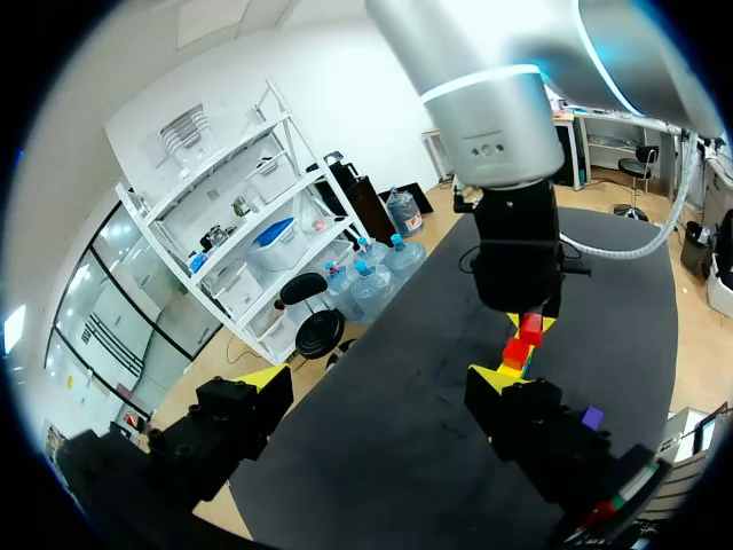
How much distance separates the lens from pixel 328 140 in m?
1.846

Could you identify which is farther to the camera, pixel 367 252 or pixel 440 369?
pixel 367 252

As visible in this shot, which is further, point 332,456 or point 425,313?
point 425,313

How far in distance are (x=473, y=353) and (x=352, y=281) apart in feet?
3.611

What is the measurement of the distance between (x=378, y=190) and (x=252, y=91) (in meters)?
1.556

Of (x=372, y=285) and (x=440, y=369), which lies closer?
(x=440, y=369)

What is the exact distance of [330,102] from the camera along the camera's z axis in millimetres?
1714

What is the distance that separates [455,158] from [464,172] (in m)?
0.012

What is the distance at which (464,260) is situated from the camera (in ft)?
1.946

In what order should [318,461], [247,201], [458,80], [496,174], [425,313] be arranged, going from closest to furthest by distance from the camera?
[458,80]
[496,174]
[318,461]
[425,313]
[247,201]

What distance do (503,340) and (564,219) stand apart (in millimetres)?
425

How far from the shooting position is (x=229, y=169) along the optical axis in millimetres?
1383

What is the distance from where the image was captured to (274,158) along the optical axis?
46.63 inches

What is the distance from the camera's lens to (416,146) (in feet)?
7.887

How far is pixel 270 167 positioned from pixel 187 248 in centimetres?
87.7

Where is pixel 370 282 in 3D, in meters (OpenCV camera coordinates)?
(-0.039, 0.015, 1.348)

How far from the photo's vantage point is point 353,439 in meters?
0.373

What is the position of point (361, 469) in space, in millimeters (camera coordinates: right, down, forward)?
(-28, 328, 322)

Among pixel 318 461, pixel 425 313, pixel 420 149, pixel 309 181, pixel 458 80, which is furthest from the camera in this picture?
pixel 420 149

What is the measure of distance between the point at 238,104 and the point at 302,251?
1295mm

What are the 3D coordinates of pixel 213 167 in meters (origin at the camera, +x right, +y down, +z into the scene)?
(-1.084, -0.740, 1.198)

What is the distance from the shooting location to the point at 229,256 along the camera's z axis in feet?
5.065

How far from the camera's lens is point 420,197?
2.189 meters
